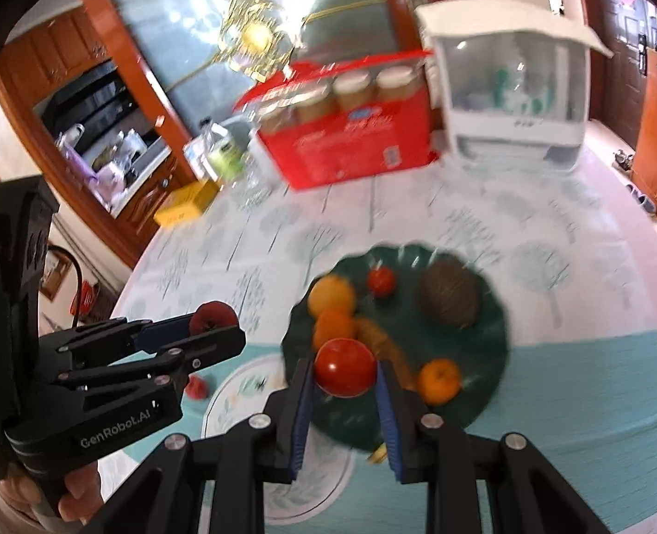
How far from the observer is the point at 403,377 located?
224 mm

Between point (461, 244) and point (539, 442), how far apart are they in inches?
10.28

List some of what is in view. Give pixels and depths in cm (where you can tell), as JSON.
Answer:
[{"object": "tablecloth", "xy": [588, 391]}, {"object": "red tomato", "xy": [345, 367], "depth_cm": 11.1}]

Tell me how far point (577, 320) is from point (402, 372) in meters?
0.22

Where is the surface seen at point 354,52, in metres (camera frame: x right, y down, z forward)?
(0.049, -0.475, 0.489)

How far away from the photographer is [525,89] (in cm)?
29.2

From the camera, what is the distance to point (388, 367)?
0.356 ft

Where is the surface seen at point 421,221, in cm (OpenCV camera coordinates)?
(13.5, -6.8, 39.5)

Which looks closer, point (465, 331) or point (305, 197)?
point (465, 331)

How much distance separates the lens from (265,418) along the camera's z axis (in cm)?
7.7

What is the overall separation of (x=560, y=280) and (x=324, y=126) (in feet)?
1.34

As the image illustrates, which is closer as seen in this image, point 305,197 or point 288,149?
point 288,149

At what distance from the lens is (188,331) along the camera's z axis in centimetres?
16.6

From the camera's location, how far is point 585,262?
257mm

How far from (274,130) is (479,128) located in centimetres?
33.0

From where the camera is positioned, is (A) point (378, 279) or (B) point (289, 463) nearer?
(B) point (289, 463)

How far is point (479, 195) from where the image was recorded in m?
0.39

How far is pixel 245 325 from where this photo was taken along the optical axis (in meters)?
0.38
